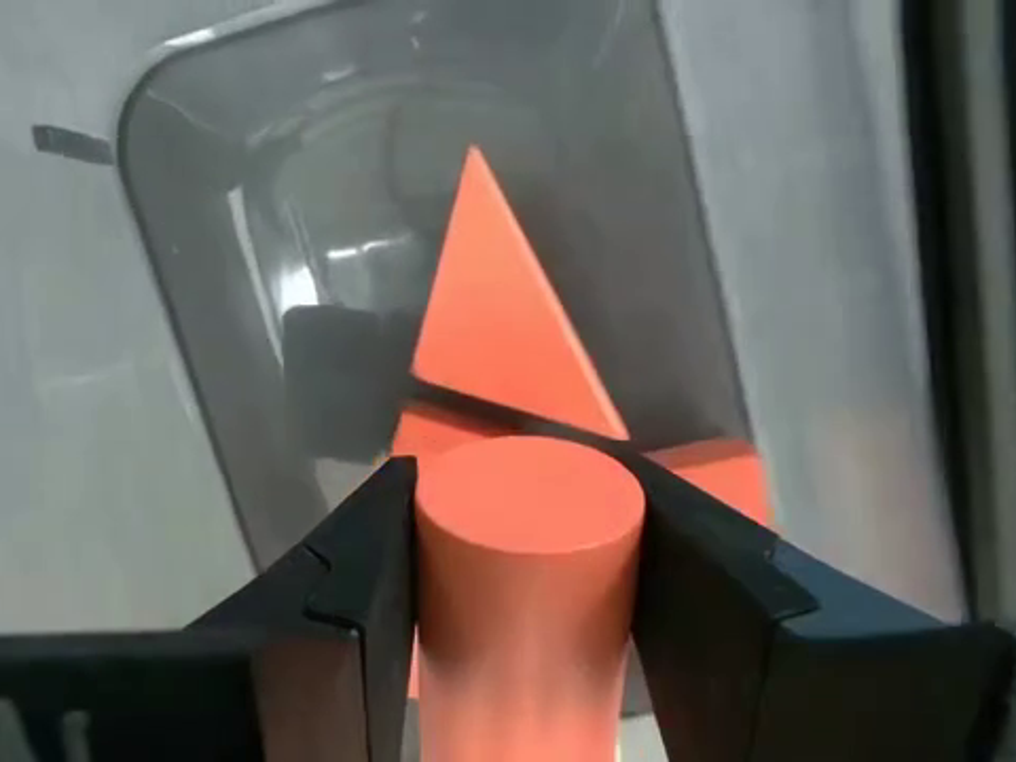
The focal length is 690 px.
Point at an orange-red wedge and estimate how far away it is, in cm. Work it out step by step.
Location: (502, 299)
Opposite edges: (412, 363), (553, 289)
Span in pixels = sqrt((553 - 412)^2 + (363 - 289)^2) = 159 px
Real span ≈ 2.8 cm
Distance = focal length * real span / span in pixels = 690 * 2.8 / 159 = 12.2 cm
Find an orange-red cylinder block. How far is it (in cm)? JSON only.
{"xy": [523, 593], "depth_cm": 8.1}
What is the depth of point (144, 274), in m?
0.158
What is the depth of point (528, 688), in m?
0.085
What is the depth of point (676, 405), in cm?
15.8
